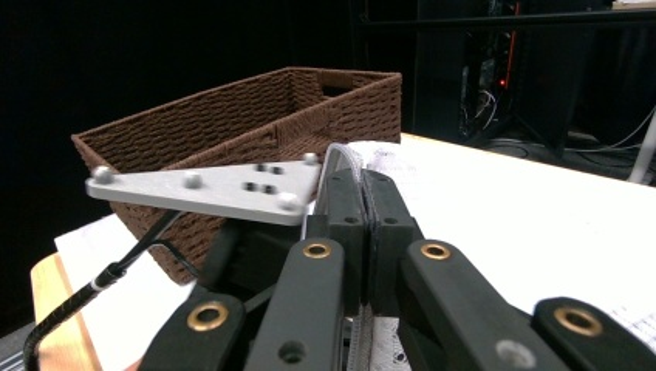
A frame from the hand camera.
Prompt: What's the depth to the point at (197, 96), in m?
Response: Estimated at 0.539 m.

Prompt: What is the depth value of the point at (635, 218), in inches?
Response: Looks like 12.7 in.

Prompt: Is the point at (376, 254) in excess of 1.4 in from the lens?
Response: Yes

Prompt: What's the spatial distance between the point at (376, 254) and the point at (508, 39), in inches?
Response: 78.7 in or so.

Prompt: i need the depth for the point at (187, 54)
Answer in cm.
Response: 105.5 cm, roughly.

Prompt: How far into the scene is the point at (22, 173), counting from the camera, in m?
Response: 0.834 m or so.

